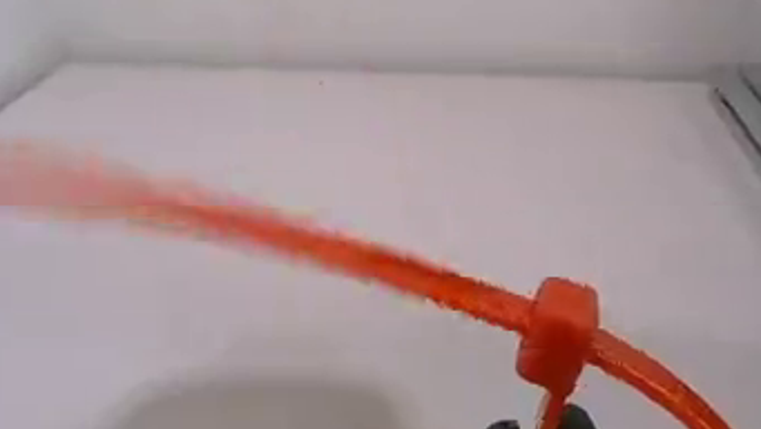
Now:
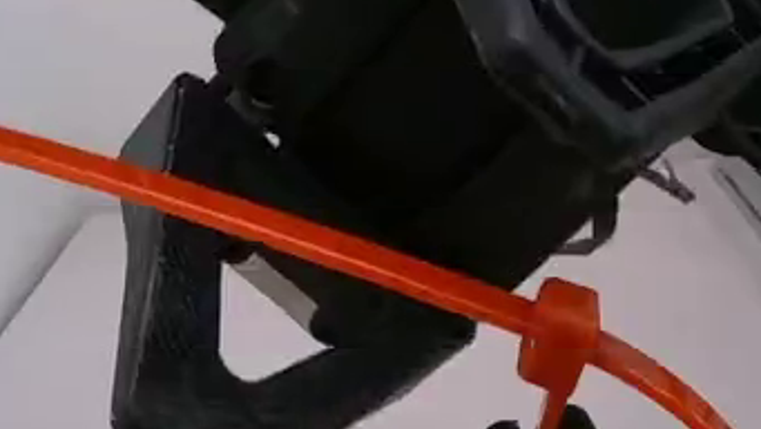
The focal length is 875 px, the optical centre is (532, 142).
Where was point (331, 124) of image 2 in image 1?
moved
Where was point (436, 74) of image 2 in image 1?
out of view
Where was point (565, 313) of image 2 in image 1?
on the gripper
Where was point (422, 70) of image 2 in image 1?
out of view
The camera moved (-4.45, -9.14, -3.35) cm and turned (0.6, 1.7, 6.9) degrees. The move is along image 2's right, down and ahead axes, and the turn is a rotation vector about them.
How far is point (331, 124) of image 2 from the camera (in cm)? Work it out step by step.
Match in image 1: it moved, so can't triangulate
Depth by eye ≈ 15.9 cm
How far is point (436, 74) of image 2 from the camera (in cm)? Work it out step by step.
Match in image 1: out of view, so can't triangulate
Depth by eye ≈ 15.5 cm
